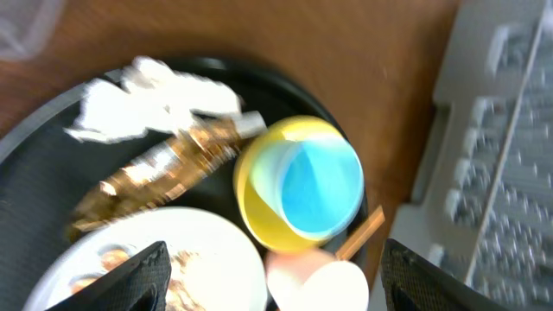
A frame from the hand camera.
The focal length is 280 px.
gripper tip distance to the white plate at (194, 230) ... 0.172 m
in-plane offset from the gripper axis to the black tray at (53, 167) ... 0.163 m left and 0.024 m down
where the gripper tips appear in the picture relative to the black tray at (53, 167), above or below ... below
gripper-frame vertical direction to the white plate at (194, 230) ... down
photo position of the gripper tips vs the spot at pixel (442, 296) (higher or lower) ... higher
